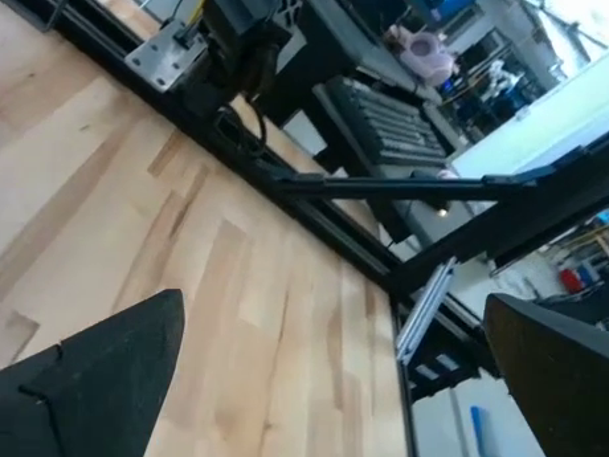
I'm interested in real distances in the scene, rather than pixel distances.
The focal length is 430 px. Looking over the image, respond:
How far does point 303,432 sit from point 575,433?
30.9 centimetres

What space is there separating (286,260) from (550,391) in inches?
15.75

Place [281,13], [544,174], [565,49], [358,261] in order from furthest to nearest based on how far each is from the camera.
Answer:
[565,49] > [358,261] > [544,174] > [281,13]

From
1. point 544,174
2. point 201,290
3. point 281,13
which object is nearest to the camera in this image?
point 201,290

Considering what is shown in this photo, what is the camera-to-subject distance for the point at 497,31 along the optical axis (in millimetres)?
3834

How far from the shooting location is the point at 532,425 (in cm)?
8.9

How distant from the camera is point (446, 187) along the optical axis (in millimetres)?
509

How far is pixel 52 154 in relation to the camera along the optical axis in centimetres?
33.0

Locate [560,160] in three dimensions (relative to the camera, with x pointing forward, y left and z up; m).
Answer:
(0.492, -0.292, 0.077)

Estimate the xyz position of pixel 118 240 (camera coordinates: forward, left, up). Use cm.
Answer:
(33.0, 14.5, -0.9)

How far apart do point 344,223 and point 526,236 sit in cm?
23.3

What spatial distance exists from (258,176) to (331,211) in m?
0.126

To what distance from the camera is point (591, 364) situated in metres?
0.074

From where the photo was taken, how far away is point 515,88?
3.810 meters

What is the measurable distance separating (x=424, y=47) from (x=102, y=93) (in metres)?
0.845

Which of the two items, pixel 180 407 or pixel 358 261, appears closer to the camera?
pixel 180 407

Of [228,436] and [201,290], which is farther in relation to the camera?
[201,290]

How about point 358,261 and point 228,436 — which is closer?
point 228,436

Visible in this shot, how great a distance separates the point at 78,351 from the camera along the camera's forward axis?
0.232 feet

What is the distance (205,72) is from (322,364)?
0.322m

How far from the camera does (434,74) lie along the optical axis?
1.046m

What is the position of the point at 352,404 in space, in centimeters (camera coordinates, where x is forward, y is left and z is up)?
(41.9, -4.7, -17.3)

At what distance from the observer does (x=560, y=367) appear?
0.081 meters
